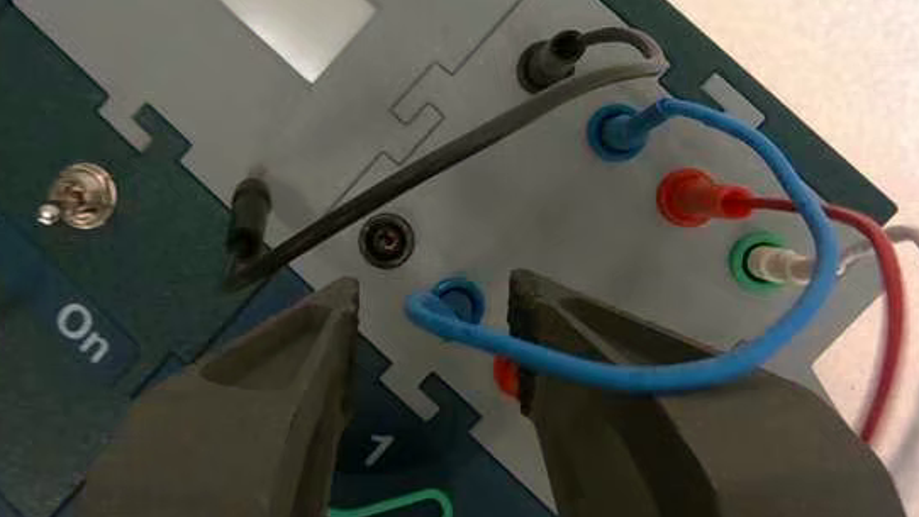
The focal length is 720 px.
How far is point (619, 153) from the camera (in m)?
0.172
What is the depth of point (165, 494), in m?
0.069
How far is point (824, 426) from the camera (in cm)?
7.5
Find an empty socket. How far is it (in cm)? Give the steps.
Pixel: (387, 239)
Edge pixels: (360, 241), (414, 241)
Apparent size = 414 - 360 = 54 px
Physical size: about 1.3 cm
Depth = focal length * physical size / apparent size = 720 * 1.3 / 54 = 17.3 cm
